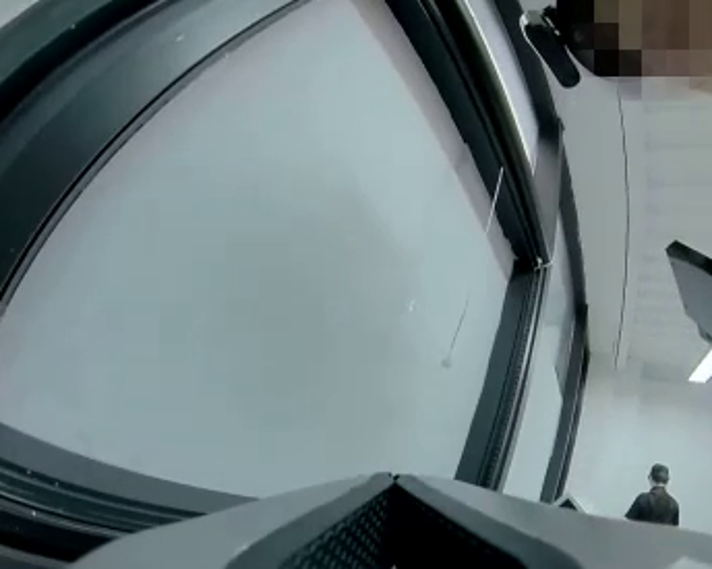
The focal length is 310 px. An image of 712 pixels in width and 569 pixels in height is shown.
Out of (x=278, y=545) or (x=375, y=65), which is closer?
(x=278, y=545)

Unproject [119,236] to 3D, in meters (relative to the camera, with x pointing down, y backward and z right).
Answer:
(-0.041, -0.217, -0.183)

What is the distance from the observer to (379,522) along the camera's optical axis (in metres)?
0.083

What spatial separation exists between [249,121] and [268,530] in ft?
1.105

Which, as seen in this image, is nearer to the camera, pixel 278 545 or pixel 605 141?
pixel 278 545

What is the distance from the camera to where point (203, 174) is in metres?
0.267

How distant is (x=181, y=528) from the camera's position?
61mm

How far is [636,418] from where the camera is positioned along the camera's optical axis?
90.96 inches

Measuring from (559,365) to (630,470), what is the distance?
188.0 centimetres

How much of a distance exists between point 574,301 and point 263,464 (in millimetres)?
2743

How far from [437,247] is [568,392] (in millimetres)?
2424

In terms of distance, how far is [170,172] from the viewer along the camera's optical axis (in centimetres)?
24.7

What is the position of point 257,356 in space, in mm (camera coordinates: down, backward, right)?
(70, -302, -99)

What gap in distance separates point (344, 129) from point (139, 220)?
0.268 metres

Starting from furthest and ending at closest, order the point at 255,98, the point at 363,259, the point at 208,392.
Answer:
the point at 363,259 > the point at 255,98 > the point at 208,392

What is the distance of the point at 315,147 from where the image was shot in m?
0.360

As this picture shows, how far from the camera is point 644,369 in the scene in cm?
251.2

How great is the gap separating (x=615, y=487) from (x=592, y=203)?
281.2 cm

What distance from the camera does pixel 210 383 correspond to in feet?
0.867

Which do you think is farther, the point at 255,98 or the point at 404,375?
the point at 404,375

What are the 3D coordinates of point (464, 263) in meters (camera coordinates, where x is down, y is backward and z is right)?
(-0.046, -0.626, 0.224)

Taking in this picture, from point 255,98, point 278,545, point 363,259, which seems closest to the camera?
point 278,545

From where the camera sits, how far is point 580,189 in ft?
4.972
